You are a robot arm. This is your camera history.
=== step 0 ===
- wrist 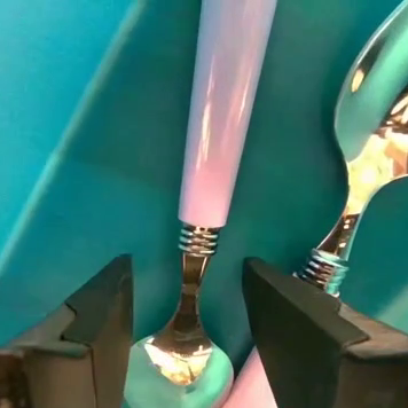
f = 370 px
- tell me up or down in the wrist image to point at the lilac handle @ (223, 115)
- Up, toward the lilac handle @ (223, 115).
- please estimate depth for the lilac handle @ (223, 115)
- The lilac handle @ (223, 115) sits about 3.6 inches away.
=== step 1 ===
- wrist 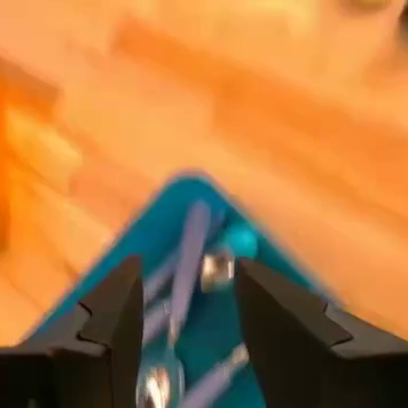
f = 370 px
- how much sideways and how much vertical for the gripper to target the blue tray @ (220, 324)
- I'd say 1.2 inches to the right and 4.7 inches down.
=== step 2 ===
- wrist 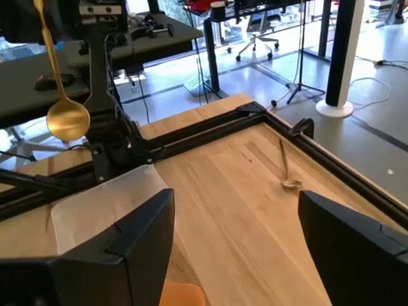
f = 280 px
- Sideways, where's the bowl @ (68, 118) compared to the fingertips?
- I'd say 6.3 inches to the left.
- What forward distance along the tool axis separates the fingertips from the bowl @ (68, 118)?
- About 6.7 inches, forward only.
